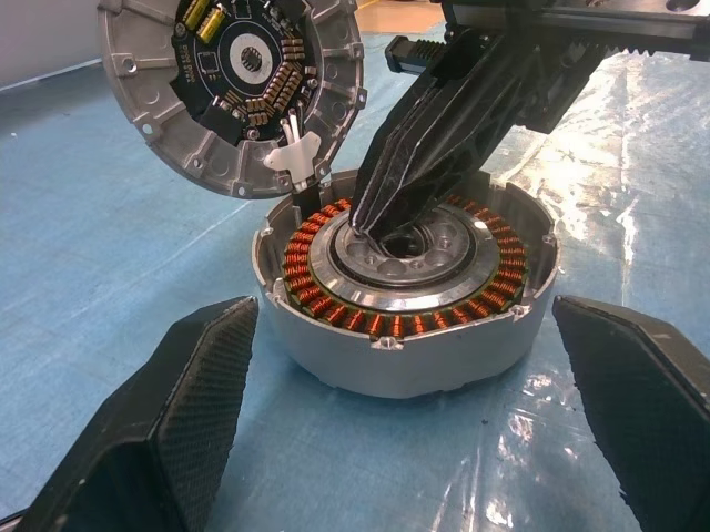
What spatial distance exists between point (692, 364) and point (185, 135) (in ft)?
0.397

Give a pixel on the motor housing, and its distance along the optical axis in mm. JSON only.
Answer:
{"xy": [405, 294], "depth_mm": 118}

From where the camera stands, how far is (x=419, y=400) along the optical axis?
0.131 metres

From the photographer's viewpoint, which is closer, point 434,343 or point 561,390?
point 434,343

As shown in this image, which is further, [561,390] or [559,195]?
[559,195]

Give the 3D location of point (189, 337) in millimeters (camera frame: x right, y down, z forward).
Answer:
(-29, 12, 76)

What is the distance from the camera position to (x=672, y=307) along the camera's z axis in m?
0.159

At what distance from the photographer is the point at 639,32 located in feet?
0.350

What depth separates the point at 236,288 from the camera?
17.7 centimetres

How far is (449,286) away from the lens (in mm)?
119

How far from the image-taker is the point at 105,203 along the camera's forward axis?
0.802ft

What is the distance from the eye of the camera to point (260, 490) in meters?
0.114

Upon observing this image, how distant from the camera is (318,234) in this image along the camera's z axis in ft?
0.460

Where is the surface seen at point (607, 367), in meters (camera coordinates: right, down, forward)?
(0.047, 0.018, 0.080)

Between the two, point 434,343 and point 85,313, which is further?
point 85,313

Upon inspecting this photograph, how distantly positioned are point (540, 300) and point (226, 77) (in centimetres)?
10.8

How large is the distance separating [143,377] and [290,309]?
0.159 feet

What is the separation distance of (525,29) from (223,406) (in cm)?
12.3
